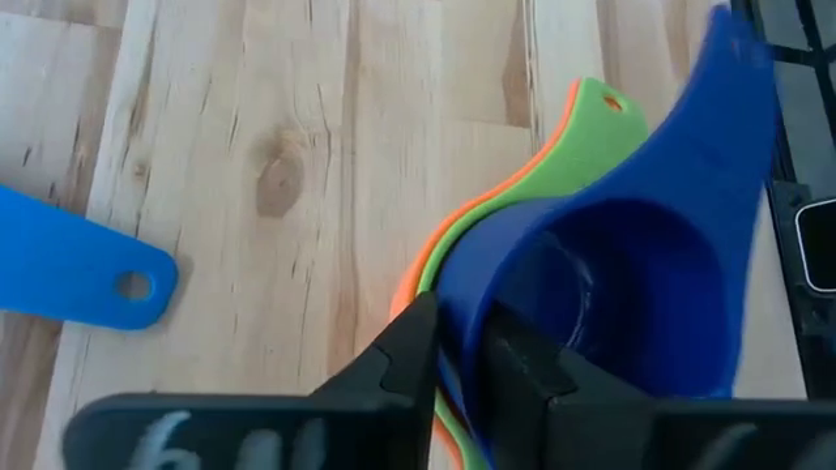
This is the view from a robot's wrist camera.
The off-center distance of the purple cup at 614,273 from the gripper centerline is 0.048 metres to the right.
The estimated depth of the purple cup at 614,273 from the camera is 0.126 metres.
